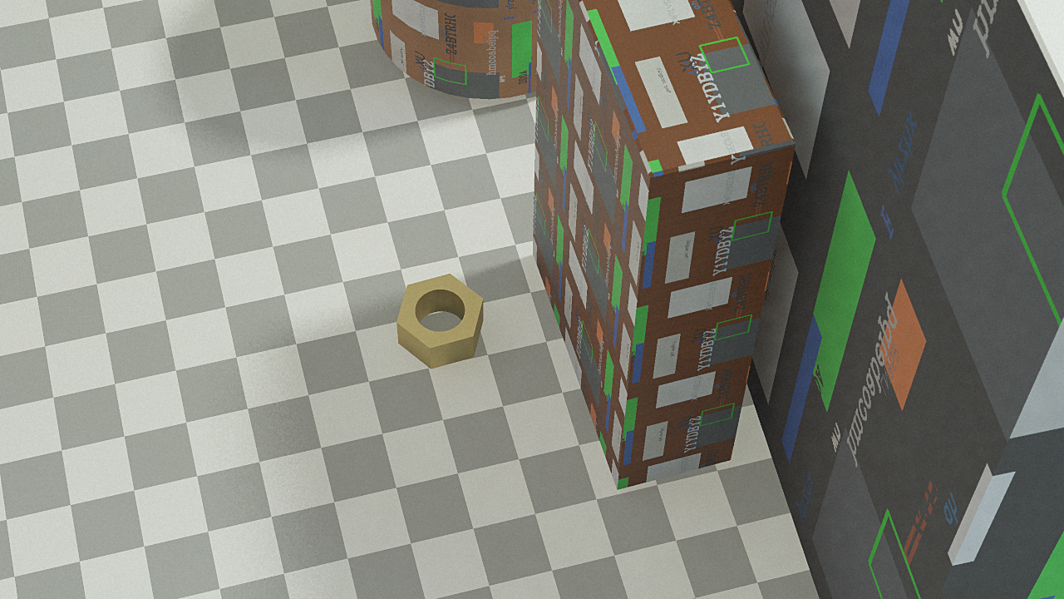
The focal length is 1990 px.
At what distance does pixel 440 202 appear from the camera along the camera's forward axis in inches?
27.18

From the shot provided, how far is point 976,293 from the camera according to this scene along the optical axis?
0.427 m

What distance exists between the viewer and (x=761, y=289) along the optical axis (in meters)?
0.551

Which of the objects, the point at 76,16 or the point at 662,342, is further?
the point at 76,16

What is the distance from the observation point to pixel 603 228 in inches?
21.92

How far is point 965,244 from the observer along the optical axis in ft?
1.405

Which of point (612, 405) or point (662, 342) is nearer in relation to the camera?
point (662, 342)

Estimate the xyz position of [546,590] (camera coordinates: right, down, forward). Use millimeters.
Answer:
(4, 90, 612)

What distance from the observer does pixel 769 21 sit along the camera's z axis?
0.545 metres

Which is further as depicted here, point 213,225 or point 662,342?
point 213,225

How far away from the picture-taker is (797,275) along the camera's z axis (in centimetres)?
56.6

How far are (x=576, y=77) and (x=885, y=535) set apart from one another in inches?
5.86

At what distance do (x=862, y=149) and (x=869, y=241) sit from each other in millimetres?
24

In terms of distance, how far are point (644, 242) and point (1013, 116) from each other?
0.142m

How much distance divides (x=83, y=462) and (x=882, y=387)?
10.51 inches

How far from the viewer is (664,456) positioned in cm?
62.0

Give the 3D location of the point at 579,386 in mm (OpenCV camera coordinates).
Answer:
(16, 28, 651)
